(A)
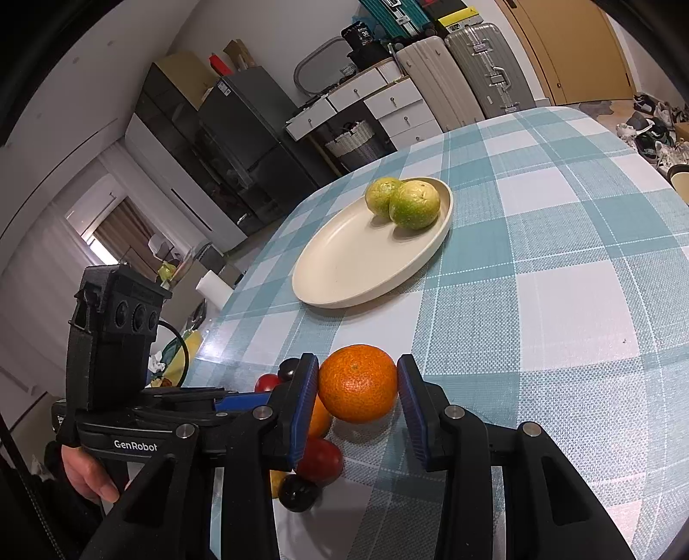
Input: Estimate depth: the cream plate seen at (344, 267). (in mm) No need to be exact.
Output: About 305 millimeters.
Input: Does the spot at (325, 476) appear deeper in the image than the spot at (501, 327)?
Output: No.
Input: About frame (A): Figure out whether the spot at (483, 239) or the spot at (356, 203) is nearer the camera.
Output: The spot at (483, 239), it seems.
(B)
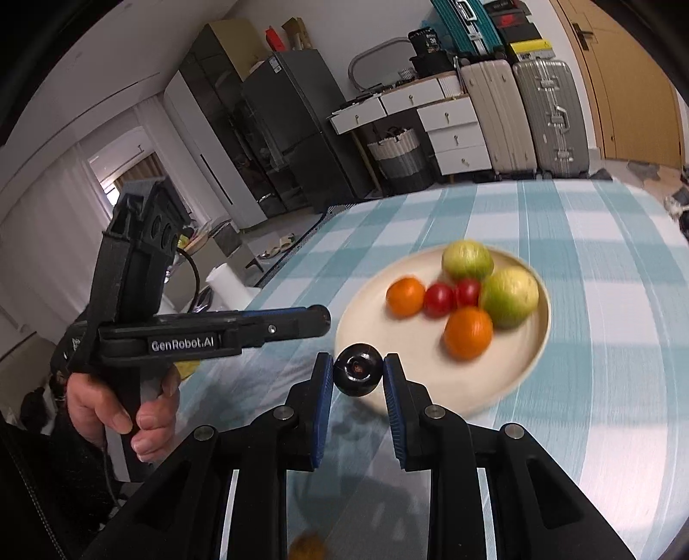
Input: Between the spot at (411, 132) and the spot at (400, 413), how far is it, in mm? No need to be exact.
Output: Best guess: 2254 millimeters.
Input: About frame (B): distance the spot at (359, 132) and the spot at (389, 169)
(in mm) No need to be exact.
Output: It comes to 525 millimeters.
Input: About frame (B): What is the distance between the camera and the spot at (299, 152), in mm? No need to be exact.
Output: Close to 2225 millimeters.
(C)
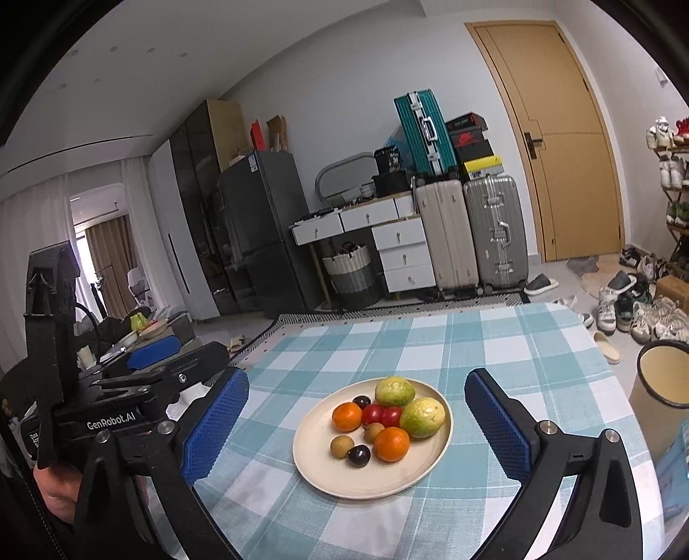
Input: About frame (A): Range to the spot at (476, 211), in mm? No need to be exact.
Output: Its depth is about 243 millimeters.
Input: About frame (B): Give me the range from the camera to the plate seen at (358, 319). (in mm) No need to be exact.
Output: Estimated at 283 millimeters.
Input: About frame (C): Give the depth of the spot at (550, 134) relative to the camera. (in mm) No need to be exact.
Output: About 1604 millimeters.
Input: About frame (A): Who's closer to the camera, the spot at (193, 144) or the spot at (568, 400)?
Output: The nearer one is the spot at (568, 400).
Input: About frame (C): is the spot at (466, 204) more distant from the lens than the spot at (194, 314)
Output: No.
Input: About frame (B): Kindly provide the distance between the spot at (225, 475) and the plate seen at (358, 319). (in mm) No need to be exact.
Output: About 230 millimeters.
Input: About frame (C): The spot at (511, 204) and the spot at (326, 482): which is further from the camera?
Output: The more distant is the spot at (511, 204).
